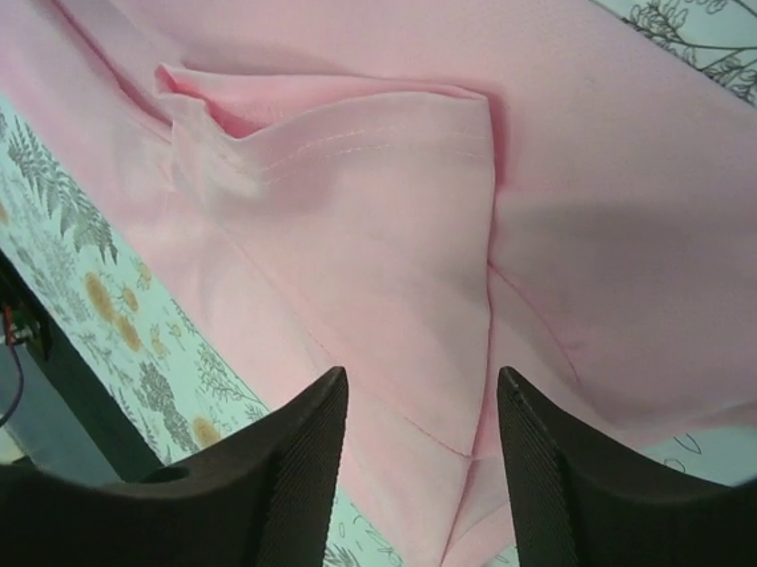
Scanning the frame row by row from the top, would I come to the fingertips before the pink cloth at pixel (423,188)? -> No.
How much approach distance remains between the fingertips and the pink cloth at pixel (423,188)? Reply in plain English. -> Along the tool axis, the pink cloth sits beyond the tool tip by 65 millimetres.
